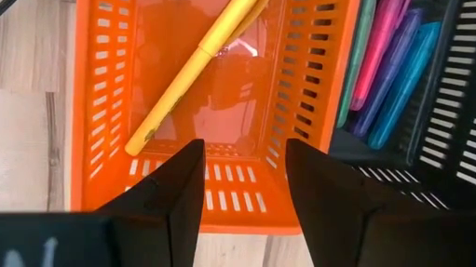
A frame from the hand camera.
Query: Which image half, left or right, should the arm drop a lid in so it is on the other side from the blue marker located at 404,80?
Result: left
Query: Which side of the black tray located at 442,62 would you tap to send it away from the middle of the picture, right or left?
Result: left
